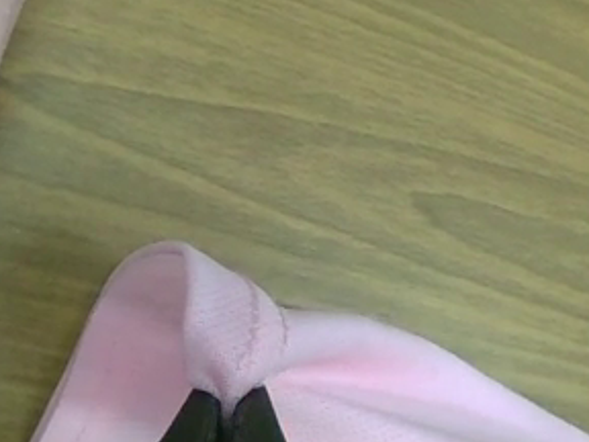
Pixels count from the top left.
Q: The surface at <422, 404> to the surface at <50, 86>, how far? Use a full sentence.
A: The distance of the surface at <422, 404> from the surface at <50, 86> is about 13.3 cm.
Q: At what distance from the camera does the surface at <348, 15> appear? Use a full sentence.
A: The surface at <348, 15> appears at a camera distance of 24.1 cm.
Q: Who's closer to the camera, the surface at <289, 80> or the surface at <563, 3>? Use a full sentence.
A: Weighing the surface at <289, 80> against the surface at <563, 3> for camera distance, the nearer is the surface at <289, 80>.
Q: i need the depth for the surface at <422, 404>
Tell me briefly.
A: The depth at the surface at <422, 404> is 22.5 cm.
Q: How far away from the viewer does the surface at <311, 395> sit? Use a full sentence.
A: The distance between the lens and the surface at <311, 395> is 20.7 cm.
